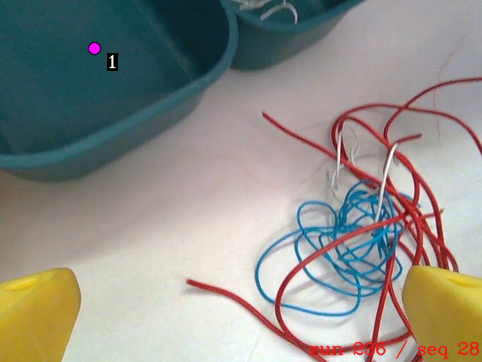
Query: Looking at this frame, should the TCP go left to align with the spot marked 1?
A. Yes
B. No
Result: A.
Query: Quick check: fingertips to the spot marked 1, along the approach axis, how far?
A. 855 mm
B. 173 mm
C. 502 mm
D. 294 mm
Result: B.
